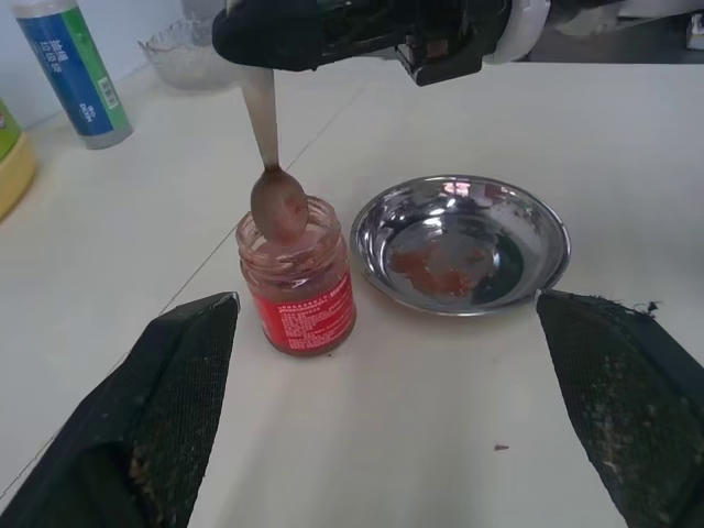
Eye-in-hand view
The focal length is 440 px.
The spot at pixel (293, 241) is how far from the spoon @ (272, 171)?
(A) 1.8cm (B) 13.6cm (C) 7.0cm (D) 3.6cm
D
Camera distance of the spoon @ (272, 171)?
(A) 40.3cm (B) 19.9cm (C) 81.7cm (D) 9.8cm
B
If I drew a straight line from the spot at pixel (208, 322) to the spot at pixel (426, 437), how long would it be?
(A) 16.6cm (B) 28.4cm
A
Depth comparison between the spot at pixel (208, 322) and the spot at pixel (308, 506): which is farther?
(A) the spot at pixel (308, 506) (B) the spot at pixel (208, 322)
A
